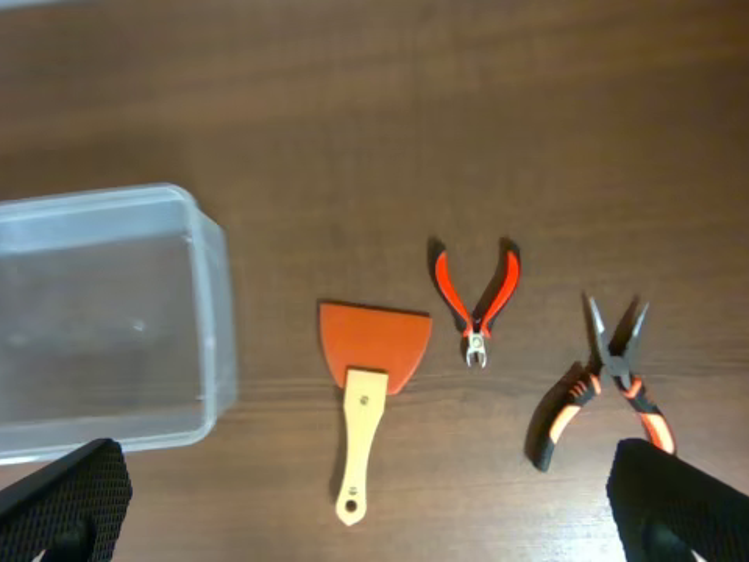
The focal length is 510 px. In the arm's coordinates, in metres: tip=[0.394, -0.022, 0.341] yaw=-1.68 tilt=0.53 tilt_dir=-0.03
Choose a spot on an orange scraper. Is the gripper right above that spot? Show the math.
Orange scraper: pixel (375, 337)
Where the gripper would land: (382, 358)
Gap right in the image ≈ -0.007 m
Gap up in the image ≈ 0.017 m
Image right, in the arm's axes = (cos(yaw), sin(yaw)) = (cos(-1.68), sin(-1.68)) = (-0.109, -0.994)
Image up, in the arm's axes = (-sin(yaw), cos(yaw)) = (0.994, -0.109)
Move = gap right * image right + gap up * image up = -0.007 * (-0.109, -0.994) + 0.017 * (0.994, -0.109) = (0.018, 0.005) m
Goal = tip + move = (0.394, -0.022) + (0.018, 0.005) = (0.412, -0.017) m
Distance to move = sqrt(0.018^2 + 0.005^2) = 0.019 m
Lined up (within 0.02 m)? 0.019 < 0.02, so yes
